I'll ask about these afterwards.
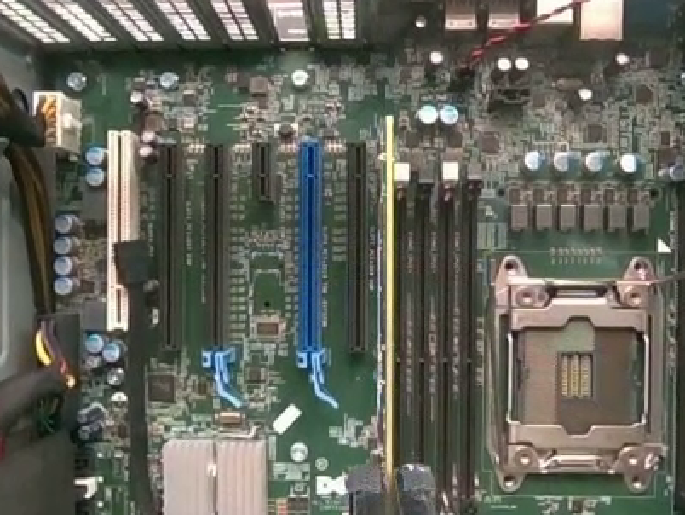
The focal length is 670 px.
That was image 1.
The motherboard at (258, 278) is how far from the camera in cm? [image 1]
approx. 29.8 centimeters
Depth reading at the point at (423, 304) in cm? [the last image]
approx. 29.3 centimeters
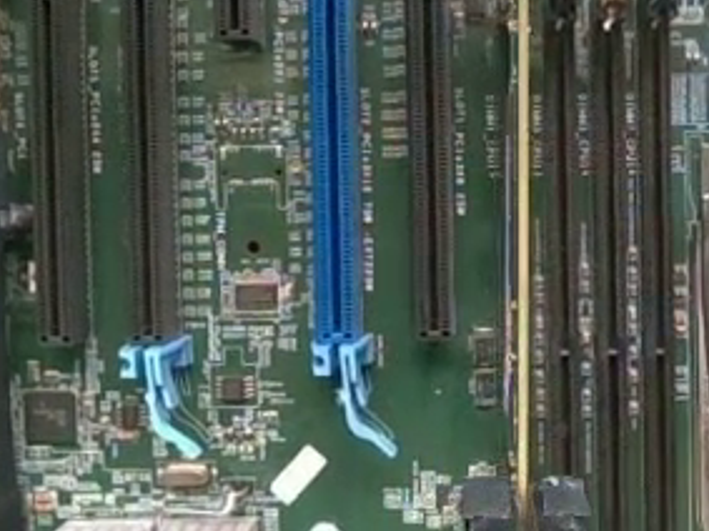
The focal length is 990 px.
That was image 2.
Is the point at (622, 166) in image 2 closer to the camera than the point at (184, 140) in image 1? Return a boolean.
true
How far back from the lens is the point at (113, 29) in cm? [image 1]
approx. 27.2 centimeters
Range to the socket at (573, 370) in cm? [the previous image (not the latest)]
approx. 29.1 centimeters
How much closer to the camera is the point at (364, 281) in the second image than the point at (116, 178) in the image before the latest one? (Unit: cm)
6.5 centimeters
